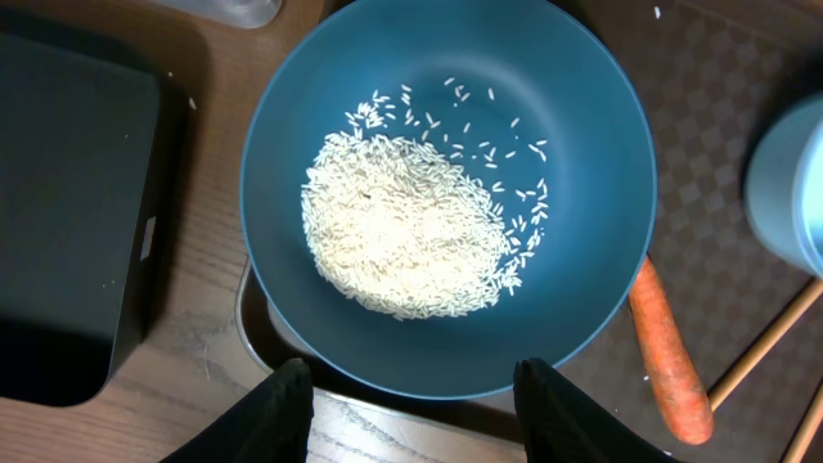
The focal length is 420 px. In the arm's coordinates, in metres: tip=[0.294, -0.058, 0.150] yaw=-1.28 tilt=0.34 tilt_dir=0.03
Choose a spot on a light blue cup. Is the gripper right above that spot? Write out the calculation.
Light blue cup: at (785, 180)
Spot straight below the gripper: (389, 259)
Gap right in the image ≈ 0.208 m
Gap up in the image ≈ 0.049 m
Image right, in the arm's axes = (cos(yaw), sin(yaw)) = (cos(-1.28), sin(-1.28)) = (0.287, -0.958)
Image up, in the arm's axes = (-sin(yaw), cos(yaw)) = (0.958, 0.287)
Move = gap right × image right + gap up × image up = 0.208 × (0.287, -0.958) + 0.049 × (0.958, 0.287) = (0.107, -0.185) m
Goal = tip + move = (0.294, -0.058) + (0.107, -0.185) = (0.401, -0.243) m
Length of the move = √(0.107² + (-0.185)²) = 0.214 m
Lined up (within 0.02 m)? 0.214 ≥ 0.02, so no
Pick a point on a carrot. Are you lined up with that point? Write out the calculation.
Carrot: at (678, 390)
Spot straight below the gripper: (389, 259)
Gap right in the image ≈ 0.173 m
Gap up in the image ≈ -0.077 m
Image right, in the arm's axes = (cos(yaw), sin(yaw)) = (cos(-1.28), sin(-1.28)) = (0.287, -0.958)
Image up, in the arm's axes = (-sin(yaw), cos(yaw)) = (0.958, 0.287)
Move = gap right × image right + gap up × image up = 0.173 × (0.287, -0.958) + (-0.077) × (0.958, 0.287) = (-0.024, -0.188) m
Goal = tip + move = (0.294, -0.058) + (-0.024, -0.188) = (0.270, -0.246) m
Length of the move = √((-0.024)² + (-0.188)²) = 0.190 m
Lined up (within 0.02 m)? 0.190 ≥ 0.02, so no
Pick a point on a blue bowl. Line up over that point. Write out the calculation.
Blue bowl: at (509, 45)
Spot straight below the gripper: (389, 259)
Gap right in the image ≈ 0.062 m
Gap up in the image ≈ 0.115 m
Image right, in the arm's axes = (cos(yaw), sin(yaw)) = (cos(-1.28), sin(-1.28)) = (0.287, -0.958)
Image up, in the arm's axes = (-sin(yaw), cos(yaw)) = (0.958, 0.287)
Move = gap right × image right + gap up × image up = 0.062 × (0.287, -0.958) + 0.115 × (0.958, 0.287) = (0.128, -0.026) m
Goal = tip + move = (0.294, -0.058) + (0.128, -0.026) = (0.422, -0.084) m
Length of the move = √(0.128² + (-0.026)²) = 0.131 m
Lined up before moving (within 0.02 m)? 0.131 ≥ 0.02, so no
